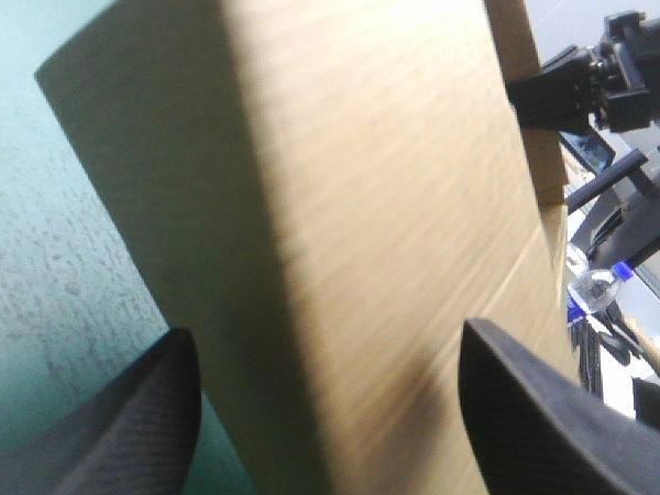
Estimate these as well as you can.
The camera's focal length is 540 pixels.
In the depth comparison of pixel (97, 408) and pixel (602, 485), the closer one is pixel (602, 485).
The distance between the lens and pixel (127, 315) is 0.349 m.
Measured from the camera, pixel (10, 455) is 0.074 m away.
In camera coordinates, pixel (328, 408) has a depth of 0.104 m.
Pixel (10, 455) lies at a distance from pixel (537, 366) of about 0.081 m.
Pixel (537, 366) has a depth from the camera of 0.095 m.
